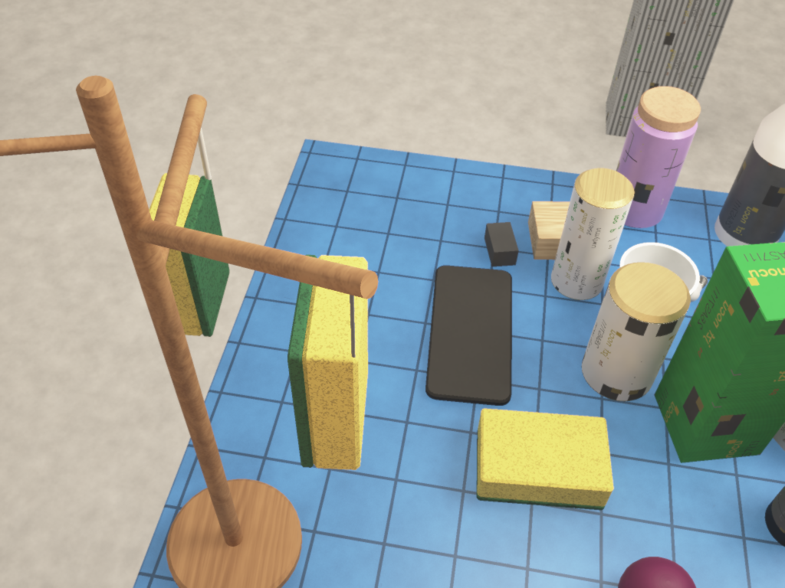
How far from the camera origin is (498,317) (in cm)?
78.4

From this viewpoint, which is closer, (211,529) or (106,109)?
(106,109)

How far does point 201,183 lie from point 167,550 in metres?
0.30

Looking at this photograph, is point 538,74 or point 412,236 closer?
point 412,236

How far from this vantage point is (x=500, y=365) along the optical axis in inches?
29.39

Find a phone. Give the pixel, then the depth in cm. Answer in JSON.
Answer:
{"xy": [471, 336], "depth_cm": 76.8}

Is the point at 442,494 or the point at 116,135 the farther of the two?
the point at 442,494

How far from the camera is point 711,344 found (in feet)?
2.04

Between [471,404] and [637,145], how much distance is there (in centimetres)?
31.1

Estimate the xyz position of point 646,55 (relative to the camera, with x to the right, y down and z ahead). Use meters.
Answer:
(0.690, -0.649, 2.193)

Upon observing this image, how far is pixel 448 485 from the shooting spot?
0.68 meters

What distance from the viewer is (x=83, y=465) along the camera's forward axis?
1671 mm

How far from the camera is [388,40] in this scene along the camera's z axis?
2.71 metres

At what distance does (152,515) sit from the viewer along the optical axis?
5.258 feet

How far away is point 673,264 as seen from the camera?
2.500 feet

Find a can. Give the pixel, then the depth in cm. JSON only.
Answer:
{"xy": [591, 233], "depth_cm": 73.5}

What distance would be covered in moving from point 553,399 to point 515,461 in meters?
0.10

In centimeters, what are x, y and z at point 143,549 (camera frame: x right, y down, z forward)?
(-48.0, 49.3, 155.8)

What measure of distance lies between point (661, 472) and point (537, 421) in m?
0.12
